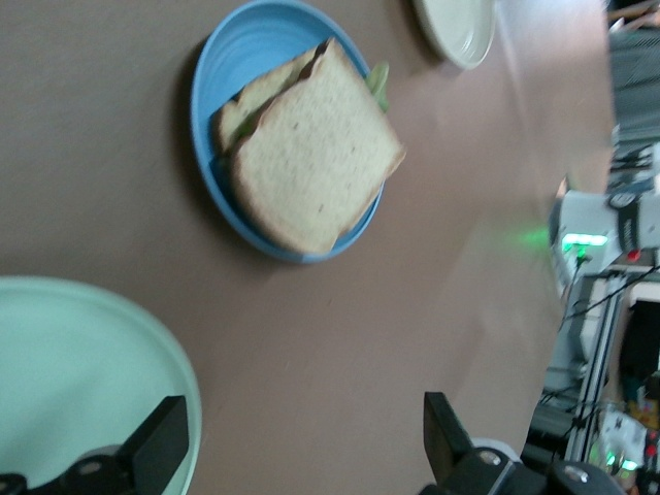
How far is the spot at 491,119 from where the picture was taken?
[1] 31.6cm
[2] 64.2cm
2
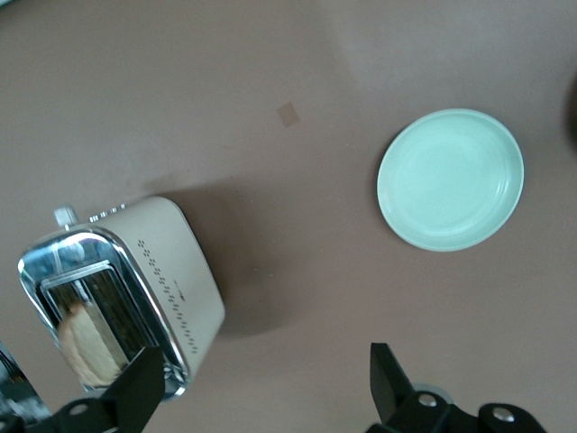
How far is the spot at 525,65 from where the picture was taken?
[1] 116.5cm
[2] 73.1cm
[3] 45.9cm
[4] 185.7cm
3
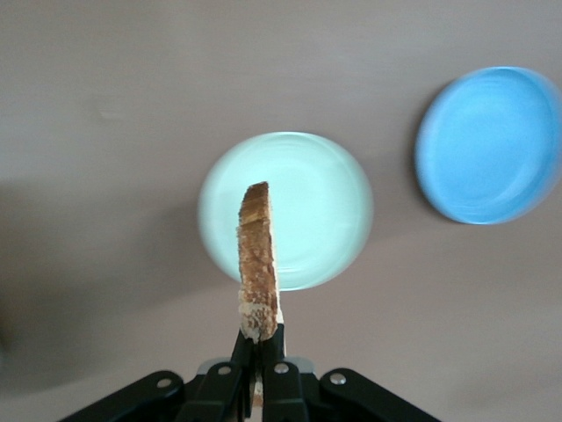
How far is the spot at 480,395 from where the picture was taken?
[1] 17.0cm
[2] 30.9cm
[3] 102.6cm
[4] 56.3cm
4
